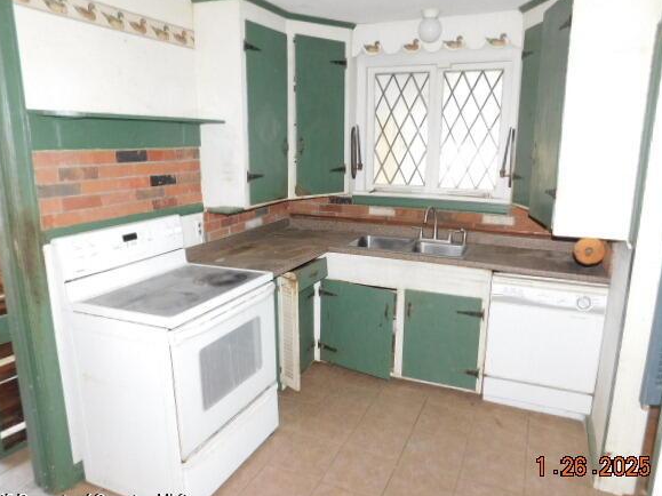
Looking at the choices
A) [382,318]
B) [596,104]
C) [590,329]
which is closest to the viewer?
[596,104]

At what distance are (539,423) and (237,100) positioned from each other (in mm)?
2508

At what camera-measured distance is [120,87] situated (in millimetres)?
2285

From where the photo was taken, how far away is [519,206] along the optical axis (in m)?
2.94

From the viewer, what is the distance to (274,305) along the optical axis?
107 inches

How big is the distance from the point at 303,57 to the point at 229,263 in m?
1.43

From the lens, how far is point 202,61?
2.71m

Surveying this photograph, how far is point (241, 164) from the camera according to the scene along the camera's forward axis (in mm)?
2751

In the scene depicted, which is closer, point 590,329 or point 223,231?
point 590,329

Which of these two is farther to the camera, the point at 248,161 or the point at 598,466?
the point at 248,161

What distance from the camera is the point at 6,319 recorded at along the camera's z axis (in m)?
2.39

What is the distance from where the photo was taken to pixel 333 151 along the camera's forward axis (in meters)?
3.38

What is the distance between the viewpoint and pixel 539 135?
8.39 ft

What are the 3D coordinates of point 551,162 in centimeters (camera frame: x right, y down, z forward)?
(107, -41, 230)

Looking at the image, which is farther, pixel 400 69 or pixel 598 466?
pixel 400 69

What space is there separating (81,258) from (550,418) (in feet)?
8.61

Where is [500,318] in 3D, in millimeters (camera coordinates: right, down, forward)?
(976, 406, 2746)

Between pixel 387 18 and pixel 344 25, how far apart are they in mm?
294

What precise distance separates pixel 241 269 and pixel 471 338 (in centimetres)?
142

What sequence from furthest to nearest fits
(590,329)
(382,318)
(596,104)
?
(382,318), (590,329), (596,104)

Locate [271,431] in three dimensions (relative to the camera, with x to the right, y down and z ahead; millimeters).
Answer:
(-322, 993, 2568)

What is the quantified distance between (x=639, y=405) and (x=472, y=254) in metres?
1.20

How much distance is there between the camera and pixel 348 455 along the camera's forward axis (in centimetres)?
243
